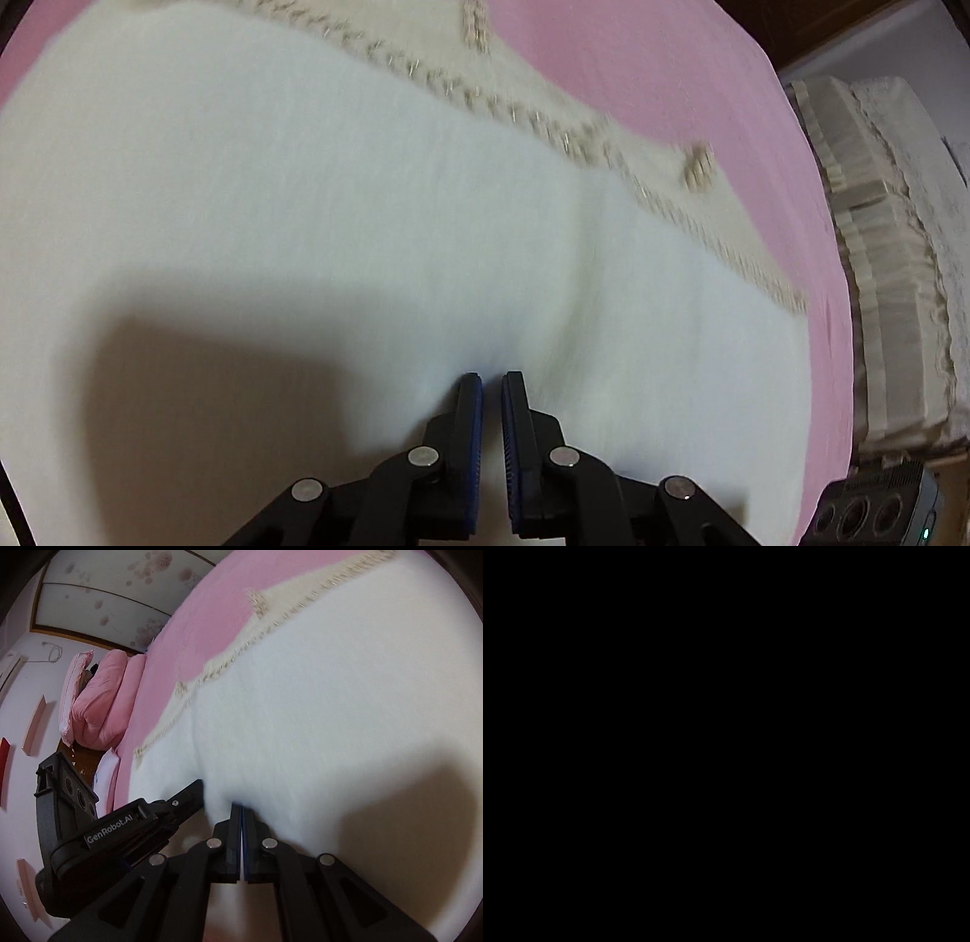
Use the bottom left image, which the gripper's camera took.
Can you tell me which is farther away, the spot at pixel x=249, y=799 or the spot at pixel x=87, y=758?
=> The spot at pixel x=87, y=758
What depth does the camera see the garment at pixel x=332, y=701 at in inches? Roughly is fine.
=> 4 inches
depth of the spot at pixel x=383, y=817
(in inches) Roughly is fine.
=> 3 inches
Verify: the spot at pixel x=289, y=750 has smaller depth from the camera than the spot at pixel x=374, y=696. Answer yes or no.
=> No
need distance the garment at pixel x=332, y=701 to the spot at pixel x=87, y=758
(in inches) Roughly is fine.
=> 60 inches
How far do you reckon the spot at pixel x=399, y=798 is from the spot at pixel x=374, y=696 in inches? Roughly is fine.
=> 2 inches
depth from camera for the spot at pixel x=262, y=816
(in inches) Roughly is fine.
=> 5 inches
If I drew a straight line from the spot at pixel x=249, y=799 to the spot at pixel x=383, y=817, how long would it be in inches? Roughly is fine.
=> 3 inches
